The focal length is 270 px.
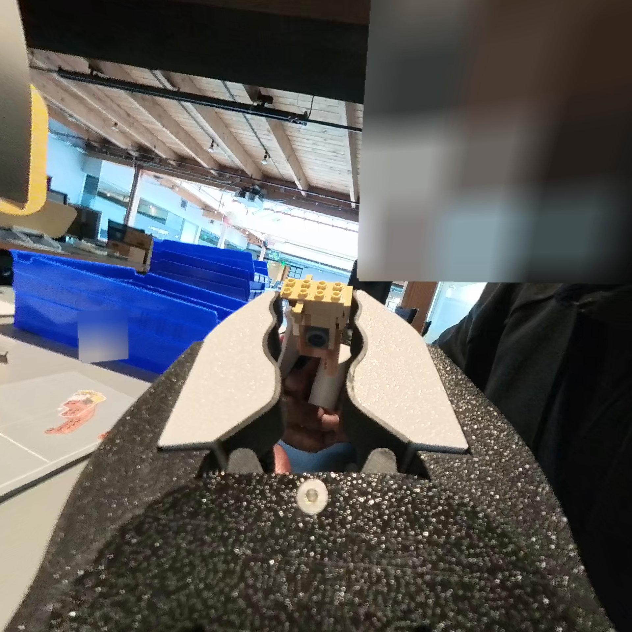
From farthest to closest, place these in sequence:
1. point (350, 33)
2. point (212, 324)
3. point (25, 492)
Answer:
point (350, 33)
point (212, 324)
point (25, 492)

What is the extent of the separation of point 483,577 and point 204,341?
0.088 metres

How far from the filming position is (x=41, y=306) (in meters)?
0.346

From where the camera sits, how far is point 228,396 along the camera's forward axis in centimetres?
7.2

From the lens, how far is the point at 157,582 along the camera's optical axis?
3.9 cm

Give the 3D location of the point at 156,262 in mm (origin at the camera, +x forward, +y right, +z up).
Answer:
(731, -440, 147)

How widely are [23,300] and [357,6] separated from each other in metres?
2.663

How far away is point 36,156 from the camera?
0.460 meters

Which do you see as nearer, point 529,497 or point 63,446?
point 529,497

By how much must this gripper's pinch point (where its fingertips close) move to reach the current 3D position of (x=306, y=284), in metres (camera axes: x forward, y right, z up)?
(-0.011, -0.004, 0.005)

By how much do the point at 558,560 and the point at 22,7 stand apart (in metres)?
4.550

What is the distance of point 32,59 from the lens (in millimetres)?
4082

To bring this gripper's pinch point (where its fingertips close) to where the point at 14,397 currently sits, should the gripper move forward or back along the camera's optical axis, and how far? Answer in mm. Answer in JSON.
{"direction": "forward", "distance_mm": 78}

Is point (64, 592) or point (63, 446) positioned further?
point (63, 446)

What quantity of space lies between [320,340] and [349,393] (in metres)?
0.069

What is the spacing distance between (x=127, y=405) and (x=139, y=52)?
327.9 cm

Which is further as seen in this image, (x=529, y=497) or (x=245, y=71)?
(x=245, y=71)

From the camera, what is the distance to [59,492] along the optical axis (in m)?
0.161

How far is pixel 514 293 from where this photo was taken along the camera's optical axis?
0.292m

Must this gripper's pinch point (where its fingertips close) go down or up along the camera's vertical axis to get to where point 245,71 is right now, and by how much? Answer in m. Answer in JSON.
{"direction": "up", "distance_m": 1.886}

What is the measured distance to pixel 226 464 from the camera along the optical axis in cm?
6.4

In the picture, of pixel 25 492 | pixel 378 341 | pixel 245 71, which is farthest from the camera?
pixel 245 71

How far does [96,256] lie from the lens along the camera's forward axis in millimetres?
1826

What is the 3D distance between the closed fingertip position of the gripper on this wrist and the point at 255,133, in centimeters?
577.7

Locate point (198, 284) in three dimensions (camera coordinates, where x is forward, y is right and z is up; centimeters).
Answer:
(73.2, -32.4, 8.8)

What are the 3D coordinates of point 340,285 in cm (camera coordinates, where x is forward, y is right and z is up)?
(13.1, 1.2, 1.5)
